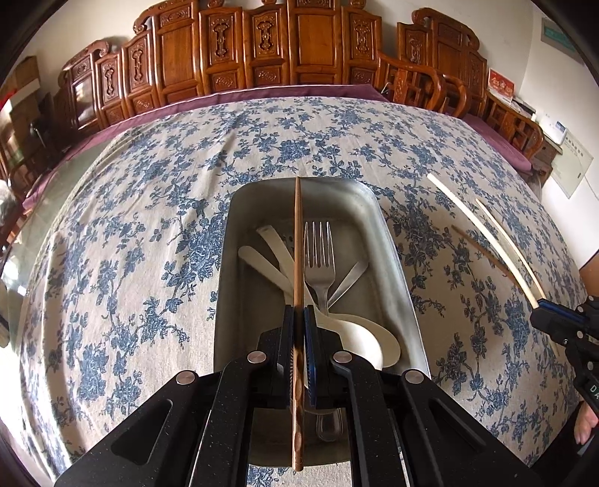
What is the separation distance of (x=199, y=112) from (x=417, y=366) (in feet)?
2.003

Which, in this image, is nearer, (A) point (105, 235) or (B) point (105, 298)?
(B) point (105, 298)

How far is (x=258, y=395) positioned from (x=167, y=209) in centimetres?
25.7

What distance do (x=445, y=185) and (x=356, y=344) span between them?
0.289 meters

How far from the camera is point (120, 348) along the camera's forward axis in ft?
0.505

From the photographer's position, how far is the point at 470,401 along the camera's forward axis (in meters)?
0.129

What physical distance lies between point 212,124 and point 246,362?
46.8 cm

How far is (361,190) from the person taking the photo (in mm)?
194

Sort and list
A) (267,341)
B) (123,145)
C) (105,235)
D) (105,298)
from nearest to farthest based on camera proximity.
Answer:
(267,341), (105,298), (105,235), (123,145)

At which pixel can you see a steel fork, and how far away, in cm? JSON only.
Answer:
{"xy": [319, 254], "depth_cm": 19.6}

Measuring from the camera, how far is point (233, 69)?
82.3 cm

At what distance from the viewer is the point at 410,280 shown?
0.200 metres

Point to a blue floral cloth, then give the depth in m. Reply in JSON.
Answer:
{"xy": [150, 231], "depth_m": 0.232}

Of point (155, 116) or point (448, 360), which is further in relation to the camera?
point (155, 116)

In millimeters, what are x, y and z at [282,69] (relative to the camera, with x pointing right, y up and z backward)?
(-82, 906, -855)

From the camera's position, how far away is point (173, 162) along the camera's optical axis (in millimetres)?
315

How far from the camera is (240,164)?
298 millimetres

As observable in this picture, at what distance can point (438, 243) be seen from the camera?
22.5cm

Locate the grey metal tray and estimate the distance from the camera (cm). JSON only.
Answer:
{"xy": [381, 243], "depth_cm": 17.5}

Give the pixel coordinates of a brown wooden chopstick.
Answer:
(297, 239)

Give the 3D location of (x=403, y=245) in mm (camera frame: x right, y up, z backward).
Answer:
(108, 10, -223)
